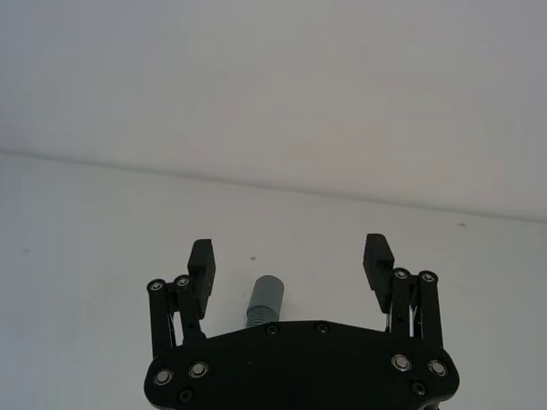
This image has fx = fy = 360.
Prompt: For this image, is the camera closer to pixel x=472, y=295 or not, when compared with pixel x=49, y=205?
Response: yes

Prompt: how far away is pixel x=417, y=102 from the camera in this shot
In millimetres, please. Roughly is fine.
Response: The camera is 420 millimetres from pixel x=417, y=102.

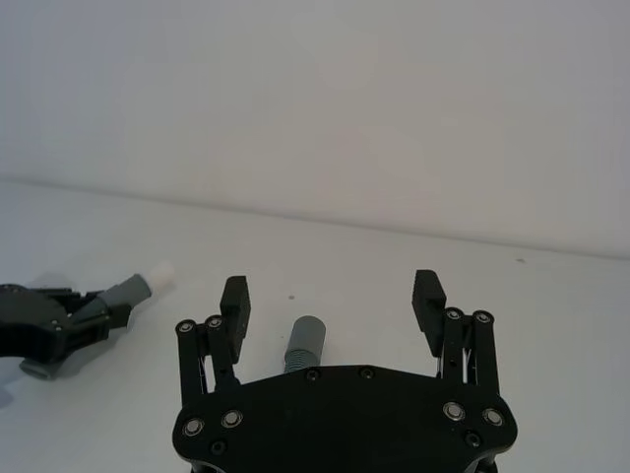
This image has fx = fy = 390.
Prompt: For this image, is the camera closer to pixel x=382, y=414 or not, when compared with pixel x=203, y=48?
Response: yes

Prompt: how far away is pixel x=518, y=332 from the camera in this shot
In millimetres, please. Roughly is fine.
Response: The camera is 371 millimetres from pixel x=518, y=332.

